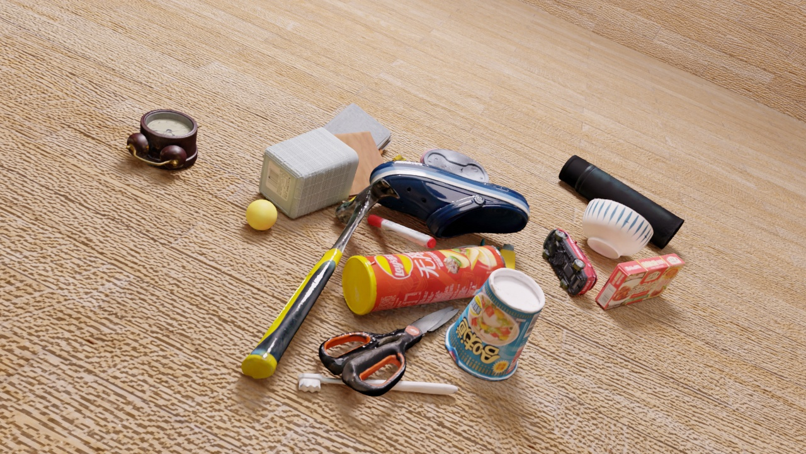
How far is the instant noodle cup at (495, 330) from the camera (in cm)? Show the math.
Opposite edges: (516, 270), (470, 374)
Actual size across the view ≈ 13.7 cm
Size in pixels = √((516 - 470)² + (374 - 270)²) = 114 px
Focal length ≈ 580 px
Distance = focal length · actual size / size in pixels = 580 · 13.7 / 114 = 69.7 cm
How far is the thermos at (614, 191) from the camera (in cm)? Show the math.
Opposite edges: (563, 166), (673, 235)
Actual size across the view ≈ 25.7 cm
Size in pixels = √((673 - 563)² + (235 - 166)²) = 130 px
Distance = focal length · actual size / size in pixels = 580 · 25.7 / 130 = 114.7 cm
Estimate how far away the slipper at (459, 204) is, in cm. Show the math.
Opposite edges: (369, 180), (526, 225)
Actual size across the view ≈ 24.7 cm
Size in pixels = √((526 - 369)² + (225 - 180)²) = 163 px
Distance = focal length · actual size / size in pixels = 580 · 24.7 / 163 = 87.9 cm
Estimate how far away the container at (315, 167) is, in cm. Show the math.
Opposite edges: (259, 191), (357, 154)
Actual size across the view ≈ 15.1 cm
Size in pixels = √((357 - 259)² + (191 - 154)²) = 105 px
Distance = focal length · actual size / size in pixels = 580 · 15.1 / 105 = 83.4 cm
